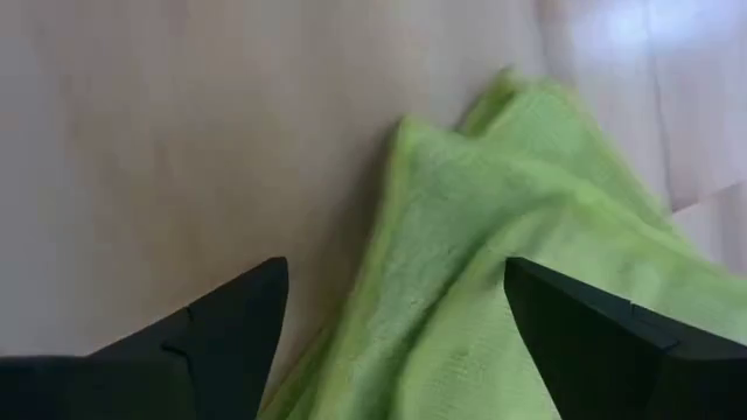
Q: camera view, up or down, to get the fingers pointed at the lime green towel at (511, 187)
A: up
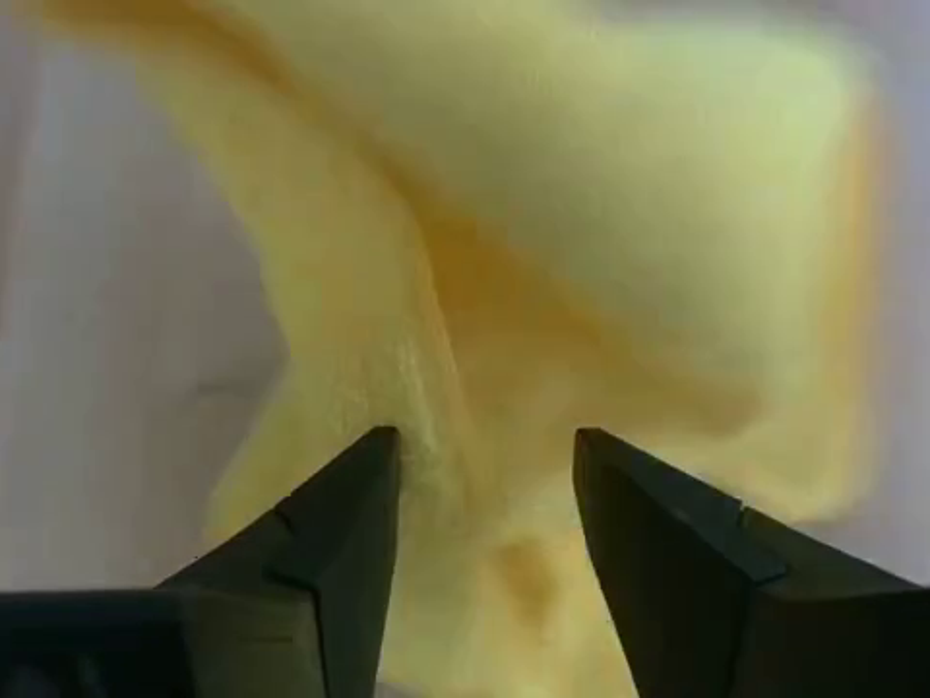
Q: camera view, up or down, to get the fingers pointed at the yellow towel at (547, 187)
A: up
